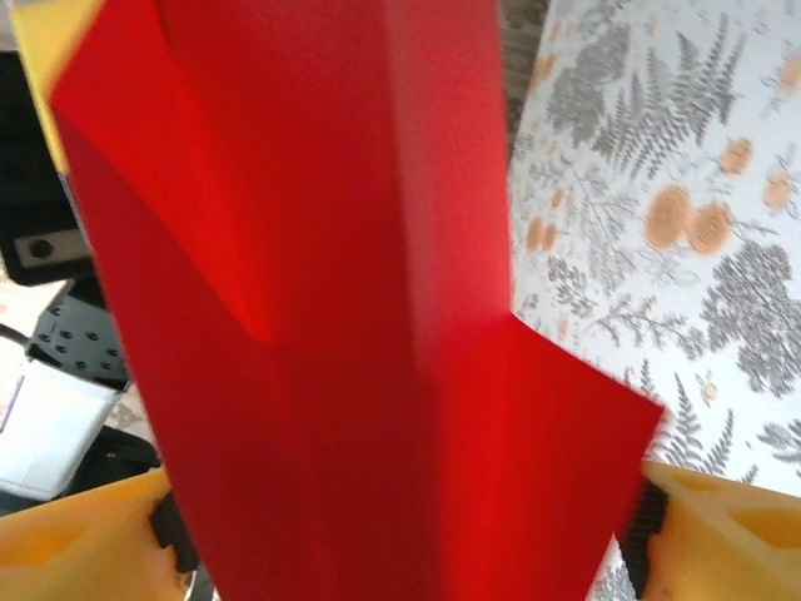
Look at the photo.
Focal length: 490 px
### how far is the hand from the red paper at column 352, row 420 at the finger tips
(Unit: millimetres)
Approx. 34 millimetres

